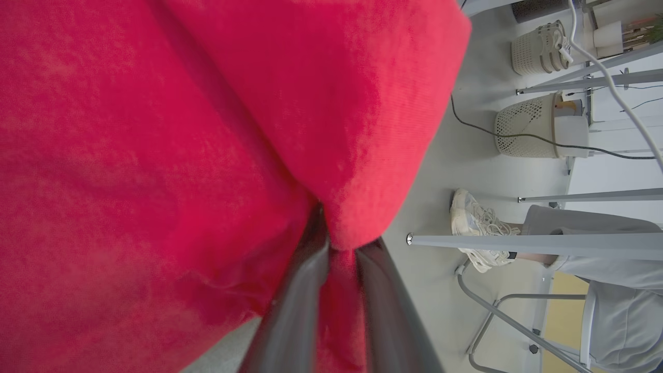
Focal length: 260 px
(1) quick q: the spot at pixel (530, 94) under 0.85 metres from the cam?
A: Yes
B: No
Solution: B
